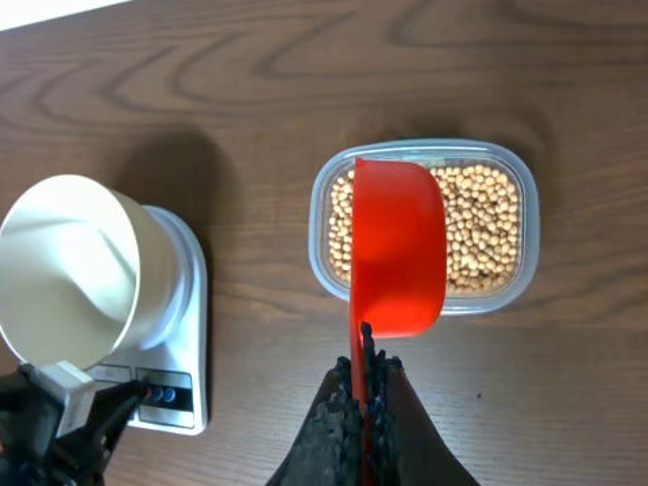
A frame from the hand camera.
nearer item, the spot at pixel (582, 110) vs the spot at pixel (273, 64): spot at pixel (582, 110)
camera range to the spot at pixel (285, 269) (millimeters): 418
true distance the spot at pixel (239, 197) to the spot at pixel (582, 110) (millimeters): 314
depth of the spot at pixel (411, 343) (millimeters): 372
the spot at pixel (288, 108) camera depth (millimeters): 427
